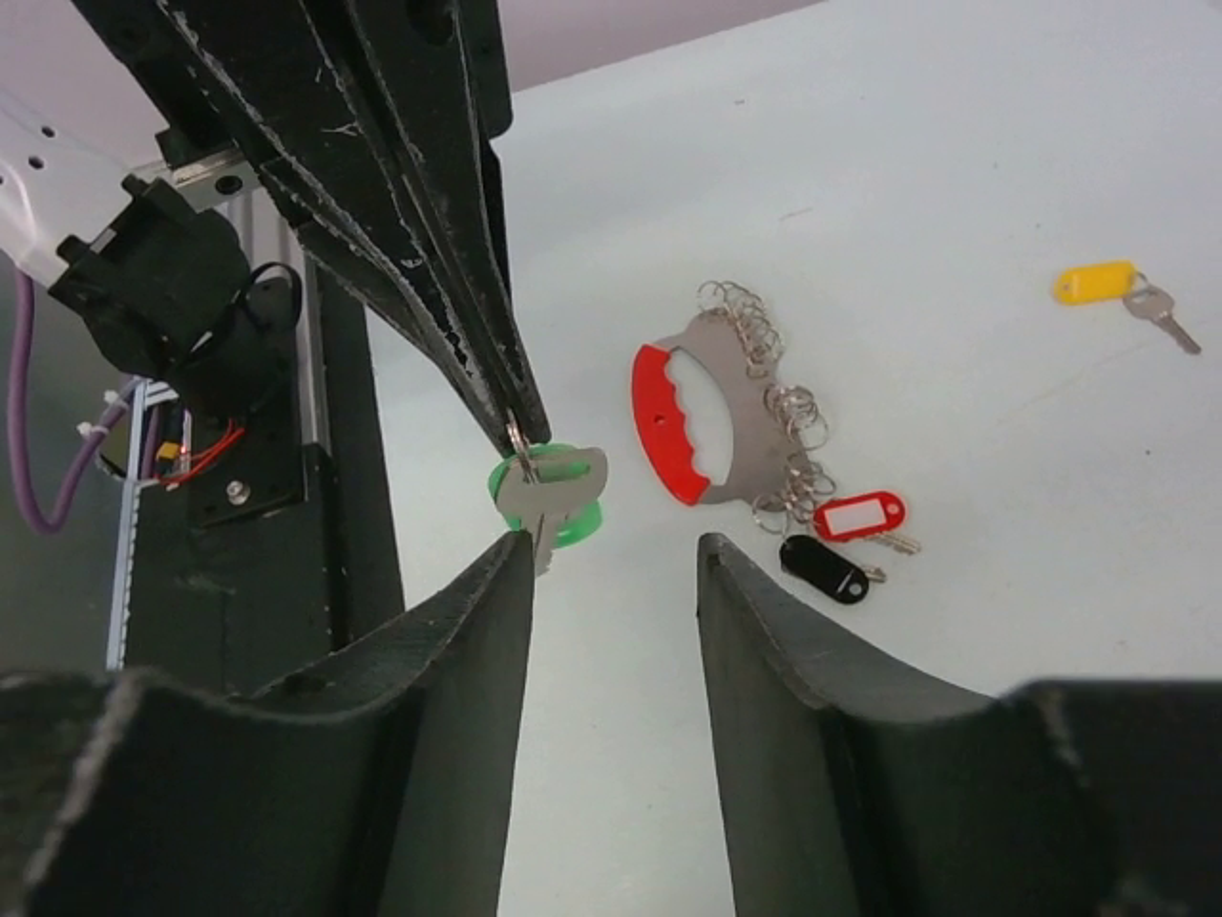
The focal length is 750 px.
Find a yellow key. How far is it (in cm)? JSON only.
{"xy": [1096, 281], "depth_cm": 44.4}
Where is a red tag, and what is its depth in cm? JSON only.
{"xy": [854, 516], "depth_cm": 39.6}
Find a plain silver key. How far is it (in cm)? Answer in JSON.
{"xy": [548, 501], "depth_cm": 16.3}
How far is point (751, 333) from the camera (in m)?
0.472
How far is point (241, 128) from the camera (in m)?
0.145
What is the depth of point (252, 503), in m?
0.446
